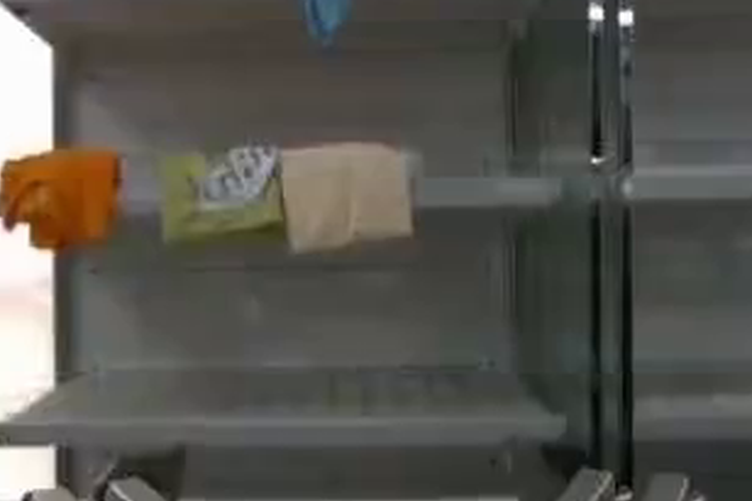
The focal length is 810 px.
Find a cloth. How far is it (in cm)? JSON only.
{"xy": [347, 182], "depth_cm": 123.1}
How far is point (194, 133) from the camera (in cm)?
162.4
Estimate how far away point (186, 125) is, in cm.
162.4
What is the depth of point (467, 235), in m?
1.591
